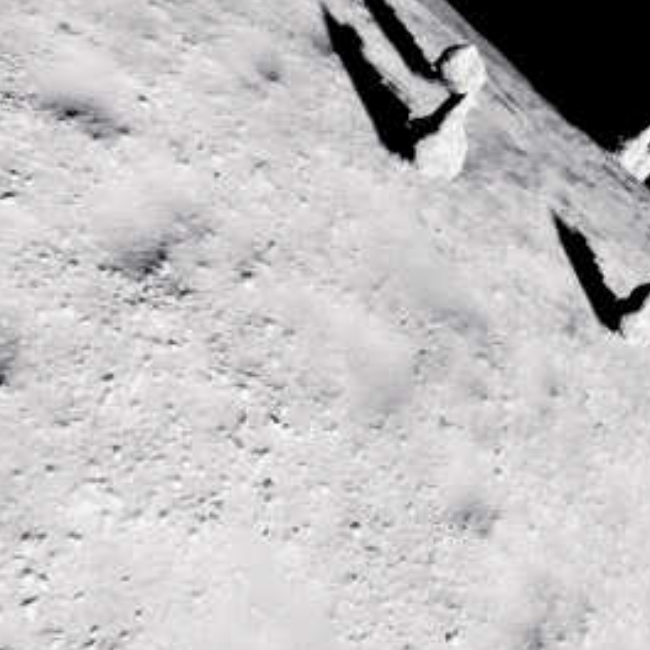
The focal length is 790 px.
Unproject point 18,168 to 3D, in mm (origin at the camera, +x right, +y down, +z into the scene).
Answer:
(-1838, -922, 4586)

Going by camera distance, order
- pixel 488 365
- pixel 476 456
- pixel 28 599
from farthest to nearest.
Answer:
pixel 488 365 > pixel 476 456 > pixel 28 599

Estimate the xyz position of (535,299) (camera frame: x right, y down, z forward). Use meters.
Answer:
(2.25, -0.25, 9.05)

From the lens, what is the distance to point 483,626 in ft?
18.9

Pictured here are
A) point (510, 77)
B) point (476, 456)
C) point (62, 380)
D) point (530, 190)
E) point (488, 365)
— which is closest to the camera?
point (62, 380)

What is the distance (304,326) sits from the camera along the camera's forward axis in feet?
19.1

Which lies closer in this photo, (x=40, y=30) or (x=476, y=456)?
(x=40, y=30)

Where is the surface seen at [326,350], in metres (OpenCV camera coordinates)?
(-0.02, 0.21, 5.88)

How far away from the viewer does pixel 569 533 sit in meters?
7.21

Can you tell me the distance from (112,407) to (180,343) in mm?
752

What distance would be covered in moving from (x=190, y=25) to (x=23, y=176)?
2.69 metres

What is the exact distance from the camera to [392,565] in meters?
5.33

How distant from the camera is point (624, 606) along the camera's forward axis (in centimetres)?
736

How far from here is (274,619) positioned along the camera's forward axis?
14.4ft

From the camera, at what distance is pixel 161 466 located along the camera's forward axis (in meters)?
4.30

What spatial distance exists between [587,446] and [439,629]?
3430 millimetres

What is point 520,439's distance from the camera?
24.0 ft

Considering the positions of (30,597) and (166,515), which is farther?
(166,515)

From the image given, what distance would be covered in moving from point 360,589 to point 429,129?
463 cm

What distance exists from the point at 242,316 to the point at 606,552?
4.41 metres

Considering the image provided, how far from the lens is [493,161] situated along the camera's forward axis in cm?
1030

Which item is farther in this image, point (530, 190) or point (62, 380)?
point (530, 190)

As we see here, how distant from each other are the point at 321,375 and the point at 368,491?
0.89 metres
